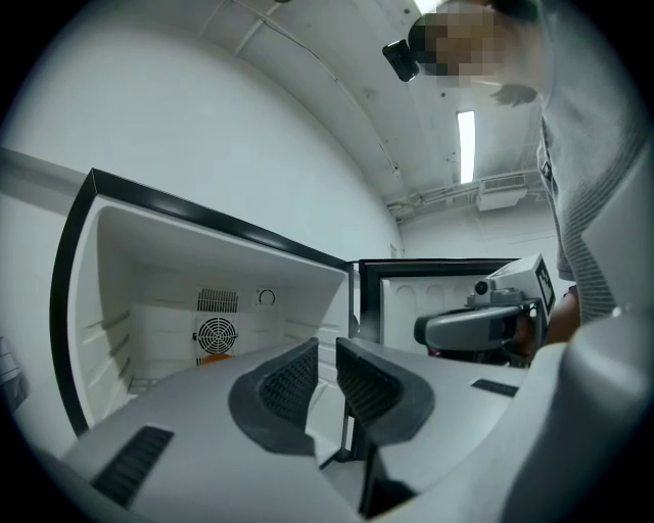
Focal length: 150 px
The distance from the fan seen at 216,335 to the surface at 428,223 is 3707 mm.
The distance from the surface at 372,189 to the surface at 243,212 is 2170 mm.
The distance from the surface at 292,222 to the surface at 310,241 is 188 mm.
The distance from the surface at 378,176 to the surface at 317,236 is 1797 mm.
